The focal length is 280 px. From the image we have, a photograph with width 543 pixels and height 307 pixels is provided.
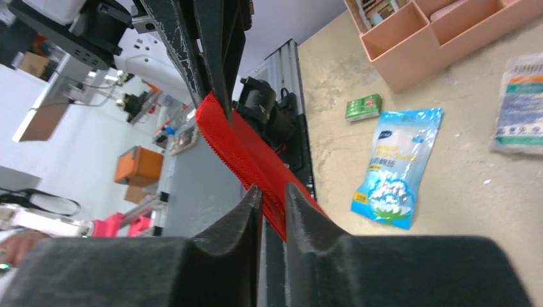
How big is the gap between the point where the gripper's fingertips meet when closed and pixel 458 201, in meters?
0.29

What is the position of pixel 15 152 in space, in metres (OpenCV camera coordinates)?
(-1.924, -0.041, 2.020)

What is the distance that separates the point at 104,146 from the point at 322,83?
247.3 cm

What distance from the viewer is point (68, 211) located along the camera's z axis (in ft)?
6.91

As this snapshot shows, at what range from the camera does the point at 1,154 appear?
1969mm

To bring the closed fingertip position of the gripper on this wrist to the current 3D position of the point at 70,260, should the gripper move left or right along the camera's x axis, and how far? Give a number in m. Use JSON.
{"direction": "left", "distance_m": 0.023}

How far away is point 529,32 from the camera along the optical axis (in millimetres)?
349

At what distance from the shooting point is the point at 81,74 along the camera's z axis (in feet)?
3.30

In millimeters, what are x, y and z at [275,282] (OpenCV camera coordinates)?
(-2, 203, 452)

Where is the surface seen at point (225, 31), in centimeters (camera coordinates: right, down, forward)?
(-3.0, -7.4, 16.2)

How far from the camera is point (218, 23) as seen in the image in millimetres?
137

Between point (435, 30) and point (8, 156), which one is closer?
point (435, 30)

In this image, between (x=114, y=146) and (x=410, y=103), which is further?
(x=114, y=146)

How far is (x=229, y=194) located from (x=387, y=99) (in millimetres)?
392

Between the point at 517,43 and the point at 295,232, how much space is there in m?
0.44

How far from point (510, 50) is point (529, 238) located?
0.24 meters

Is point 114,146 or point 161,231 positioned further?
point 114,146

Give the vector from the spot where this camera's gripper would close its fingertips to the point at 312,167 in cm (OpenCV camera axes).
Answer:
(6.7, 0.2, 36.0)

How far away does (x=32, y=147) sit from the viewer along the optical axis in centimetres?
210.0

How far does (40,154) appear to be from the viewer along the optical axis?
6.938 ft

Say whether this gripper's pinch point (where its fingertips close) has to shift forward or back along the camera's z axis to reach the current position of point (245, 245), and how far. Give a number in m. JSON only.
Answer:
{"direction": "back", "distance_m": 0.078}

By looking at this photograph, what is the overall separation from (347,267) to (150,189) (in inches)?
61.69

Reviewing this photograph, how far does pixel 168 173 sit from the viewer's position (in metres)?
0.93

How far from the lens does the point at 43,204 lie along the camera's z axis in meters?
2.02

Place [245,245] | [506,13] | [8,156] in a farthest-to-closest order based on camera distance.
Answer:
[8,156]
[506,13]
[245,245]

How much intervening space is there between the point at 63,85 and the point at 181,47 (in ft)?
3.65

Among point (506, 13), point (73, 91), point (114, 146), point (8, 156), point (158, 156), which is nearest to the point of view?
point (506, 13)
